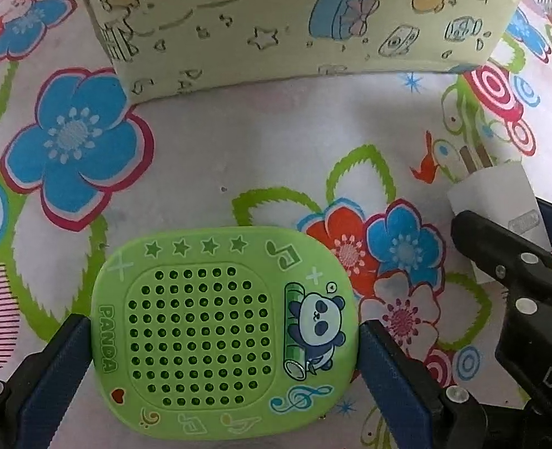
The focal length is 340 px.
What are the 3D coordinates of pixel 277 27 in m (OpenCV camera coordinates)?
(0.003, -0.079, 0.122)

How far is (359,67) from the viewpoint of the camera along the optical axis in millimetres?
161

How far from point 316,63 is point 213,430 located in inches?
6.31

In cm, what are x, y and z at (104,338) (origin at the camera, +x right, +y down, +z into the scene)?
(-5.6, 3.9, 10.0)

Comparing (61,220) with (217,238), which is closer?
(217,238)

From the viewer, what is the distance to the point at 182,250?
11.1 cm

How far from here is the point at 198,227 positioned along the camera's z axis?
0.463 feet

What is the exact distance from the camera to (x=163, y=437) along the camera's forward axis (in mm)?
95

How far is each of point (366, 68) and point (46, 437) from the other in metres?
0.203

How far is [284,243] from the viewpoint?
0.116m

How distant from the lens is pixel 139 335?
0.334ft

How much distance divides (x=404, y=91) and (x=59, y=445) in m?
0.252

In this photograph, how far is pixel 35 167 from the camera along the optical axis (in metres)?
0.140

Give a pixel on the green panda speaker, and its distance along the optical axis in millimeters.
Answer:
[225, 334], 106 millimeters

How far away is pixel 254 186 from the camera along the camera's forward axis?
0.488ft

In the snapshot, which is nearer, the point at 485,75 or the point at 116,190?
the point at 116,190

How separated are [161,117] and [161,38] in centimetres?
4.7

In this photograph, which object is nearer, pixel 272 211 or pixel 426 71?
pixel 272 211
